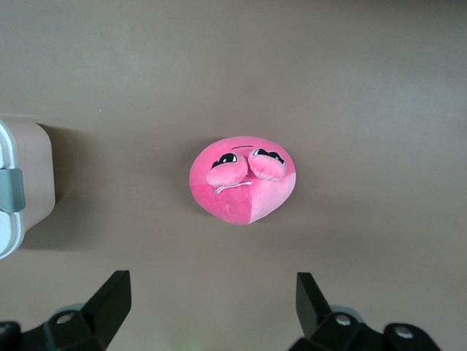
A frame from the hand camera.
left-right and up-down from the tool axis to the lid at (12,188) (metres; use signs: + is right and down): [-0.31, -0.01]
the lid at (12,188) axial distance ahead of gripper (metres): 0.25
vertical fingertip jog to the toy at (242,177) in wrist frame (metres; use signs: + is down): -0.03
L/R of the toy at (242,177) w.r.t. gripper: right
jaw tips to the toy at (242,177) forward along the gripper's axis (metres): 0.23
